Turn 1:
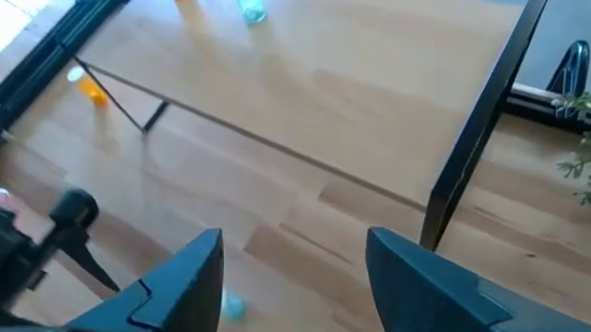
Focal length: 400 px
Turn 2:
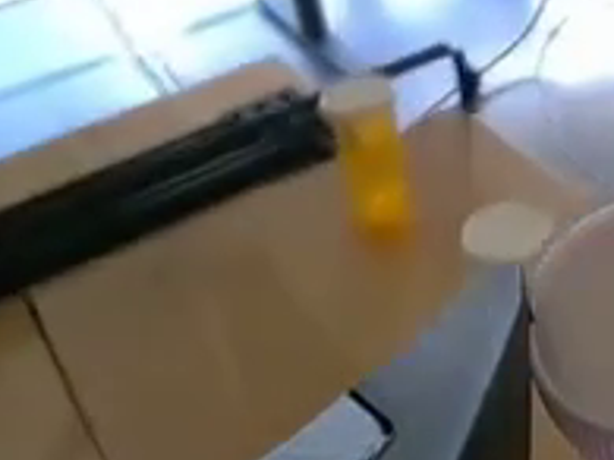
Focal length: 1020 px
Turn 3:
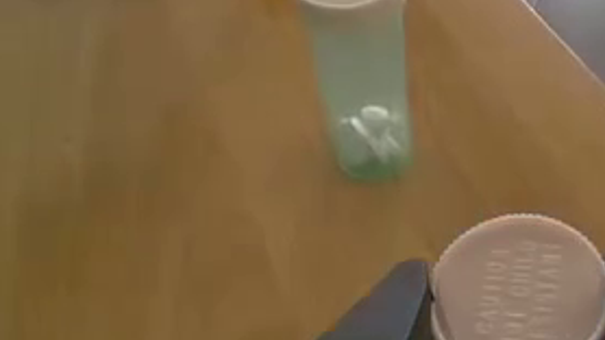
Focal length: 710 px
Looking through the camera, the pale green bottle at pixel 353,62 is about 171 millimetres away.
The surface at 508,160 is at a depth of 200 millimetres.
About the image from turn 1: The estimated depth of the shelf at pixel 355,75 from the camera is 349 millimetres.
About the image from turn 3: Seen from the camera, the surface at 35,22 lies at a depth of 281 millimetres.
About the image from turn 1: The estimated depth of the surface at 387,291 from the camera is 92 millimetres.
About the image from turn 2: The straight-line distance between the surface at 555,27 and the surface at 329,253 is 2354 millimetres.
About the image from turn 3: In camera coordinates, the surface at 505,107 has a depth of 214 millimetres.
